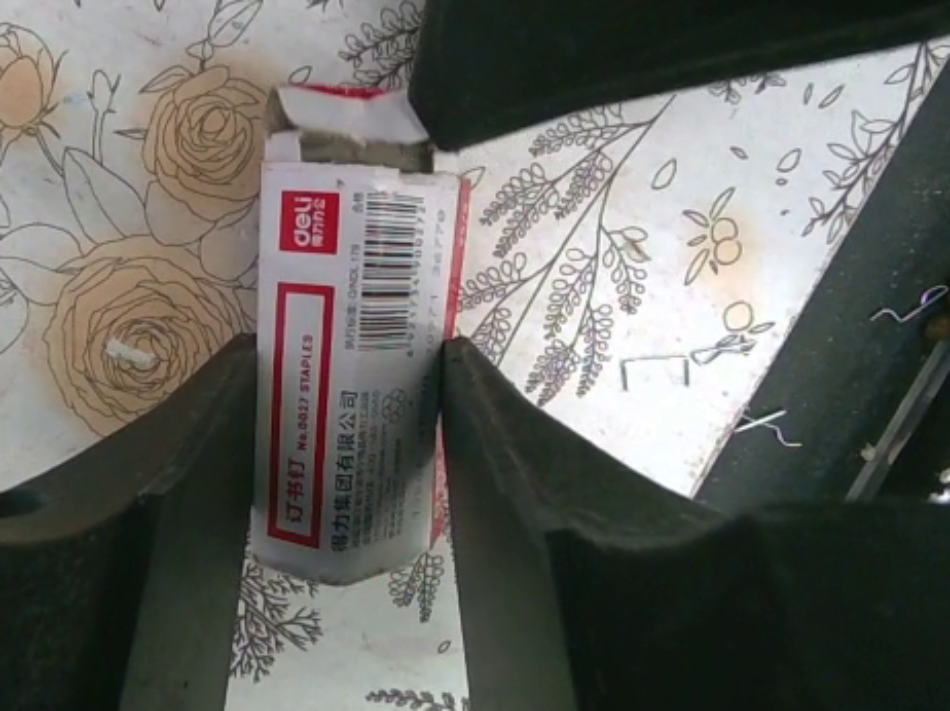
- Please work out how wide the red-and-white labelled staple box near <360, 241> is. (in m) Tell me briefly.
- The breadth of the red-and-white labelled staple box near <360, 241> is about 0.031 meters.
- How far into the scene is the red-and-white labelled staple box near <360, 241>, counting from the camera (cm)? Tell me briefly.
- The range from the camera to the red-and-white labelled staple box near <360, 241> is 12.8 centimeters.
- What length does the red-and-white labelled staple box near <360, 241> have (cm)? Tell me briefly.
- Measured along its longest side, the red-and-white labelled staple box near <360, 241> is about 6.9 centimeters.
